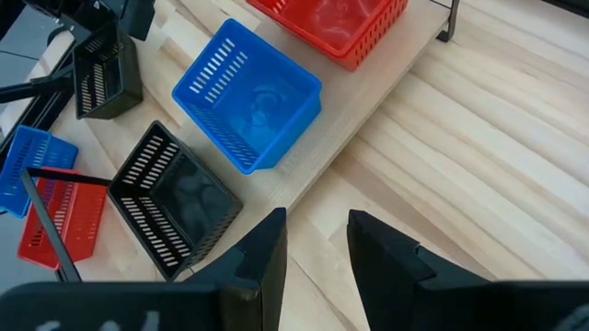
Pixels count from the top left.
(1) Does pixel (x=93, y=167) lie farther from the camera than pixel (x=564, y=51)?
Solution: yes
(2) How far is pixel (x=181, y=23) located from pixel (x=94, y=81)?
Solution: approx. 0.197 m
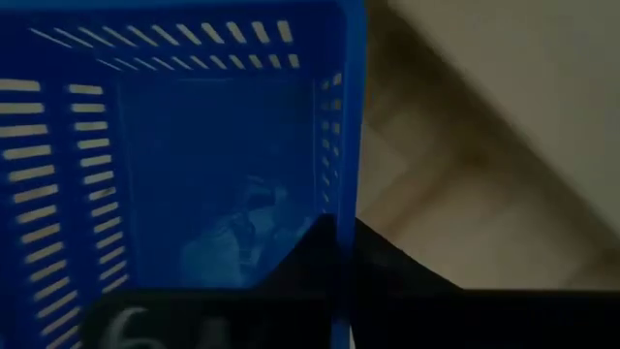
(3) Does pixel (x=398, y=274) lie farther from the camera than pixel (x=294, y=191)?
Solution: no
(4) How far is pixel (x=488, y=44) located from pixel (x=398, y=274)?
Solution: approx. 0.106 m
